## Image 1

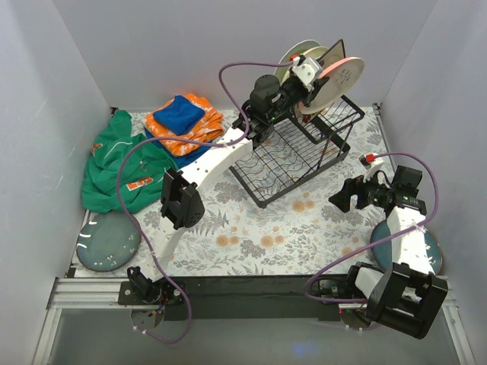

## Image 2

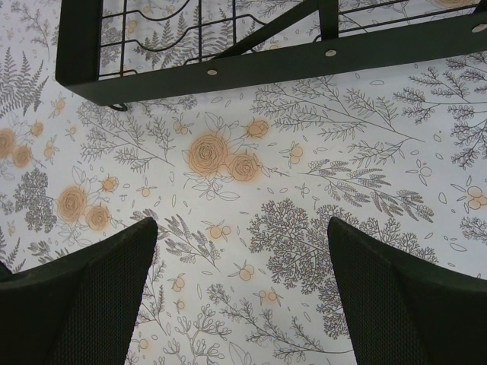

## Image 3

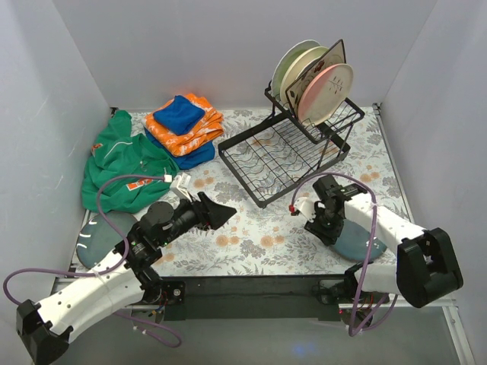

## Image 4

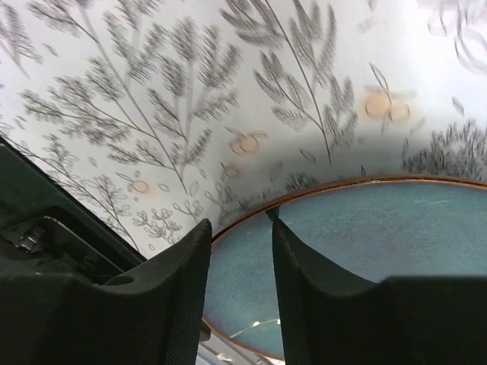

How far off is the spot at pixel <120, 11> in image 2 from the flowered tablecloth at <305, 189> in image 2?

They're about 31.5 cm apart.

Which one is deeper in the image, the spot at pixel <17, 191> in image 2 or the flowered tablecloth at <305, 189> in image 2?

The spot at pixel <17, 191> in image 2 is farther.

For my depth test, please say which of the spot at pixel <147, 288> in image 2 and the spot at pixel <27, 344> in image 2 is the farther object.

Probably the spot at pixel <147, 288> in image 2.

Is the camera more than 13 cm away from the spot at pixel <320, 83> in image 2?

yes

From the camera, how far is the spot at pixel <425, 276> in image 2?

Roughly 7.5 cm.

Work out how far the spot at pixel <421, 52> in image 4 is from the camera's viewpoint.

Estimated at 11.2 cm.

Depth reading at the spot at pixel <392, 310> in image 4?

3.4 cm or so.

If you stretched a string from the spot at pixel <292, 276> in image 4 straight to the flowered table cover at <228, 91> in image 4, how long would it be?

Around 8.2 cm, point to point.

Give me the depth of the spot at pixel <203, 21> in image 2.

32.6 cm, roughly.

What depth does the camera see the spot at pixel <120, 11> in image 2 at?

It's roughly 36.3 cm from the lens.

